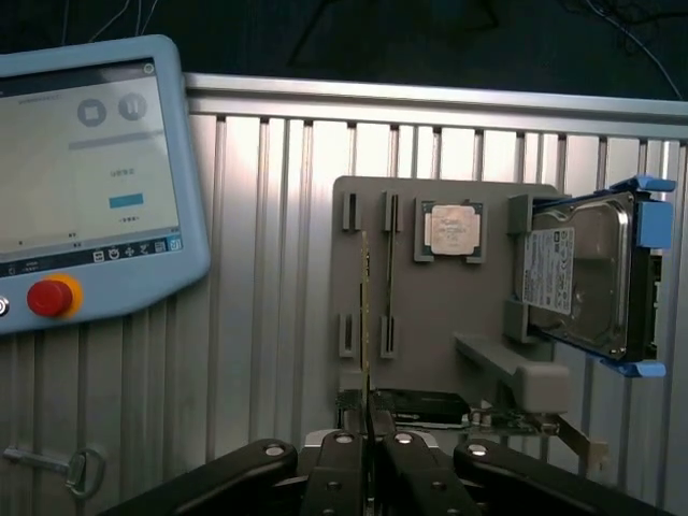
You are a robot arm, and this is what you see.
Input: Pixel (406, 131) — depth? A rough figure will do.
Output: 39 cm
Input: Pixel (446, 248) — depth? A rough figure will do.
Output: 37 cm
Input: Pixel (541, 486) — depth? A rough figure will do.
Output: 9 cm
Input: Pixel (607, 113) — depth? A rough figure will do.
Output: 40 cm
